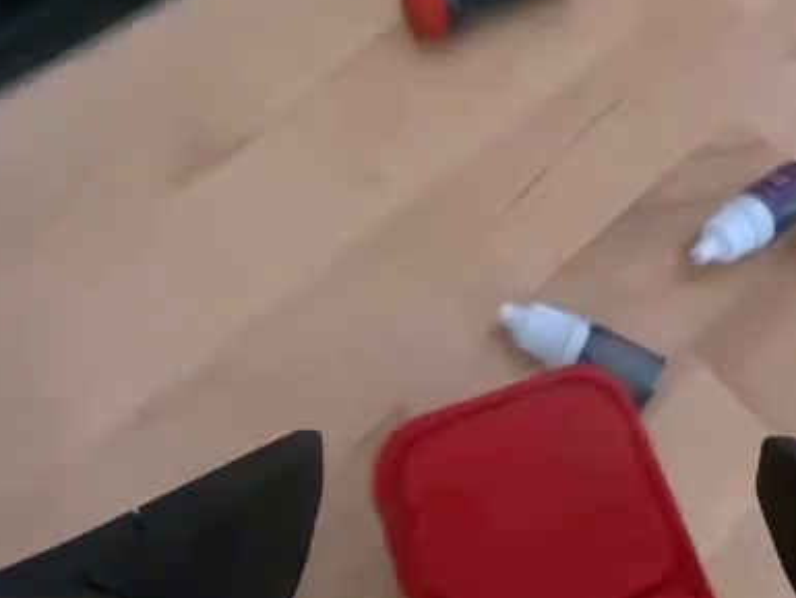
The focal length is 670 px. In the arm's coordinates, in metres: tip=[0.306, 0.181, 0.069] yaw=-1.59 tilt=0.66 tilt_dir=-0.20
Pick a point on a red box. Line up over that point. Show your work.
Red box: at (553, 541)
Where the gripper would land: (553, 458)
Gap right in the image ~ 0.000 m
Gap up in the image ~ -0.013 m
Image right, in the arm's axes = (cos(yaw), sin(yaw)) = (cos(-1.59), sin(-1.59)) = (-0.019, -1.000)
Image up, in the arm's axes = (-sin(yaw), cos(yaw)) = (1.000, -0.019)
Move = gap right * image right + gap up * image up = 0.000 * (-0.019, -1.000) + (-0.013) * (1.000, -0.019) = (-0.013, 0.000) m
New position = tip + move = (0.306, 0.181) + (-0.013, 0.000) = (0.293, 0.181) m
Length of the move = sqrt((-0.013)**2 + 0.000**2) = 0.013 m
Lined up to begin with (within 0.02 m)? 0.013 < 0.02, so yes
